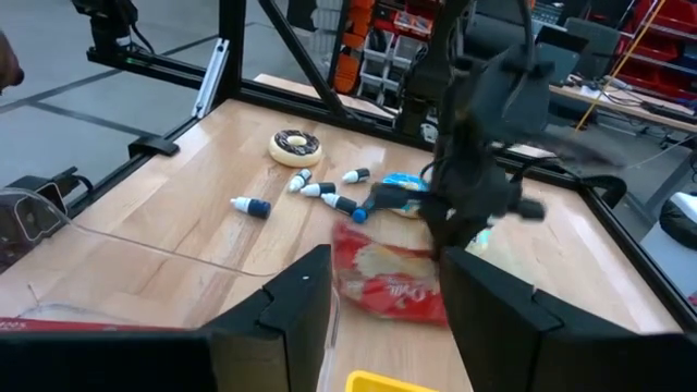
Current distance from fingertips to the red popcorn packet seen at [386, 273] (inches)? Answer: 11.2 in.
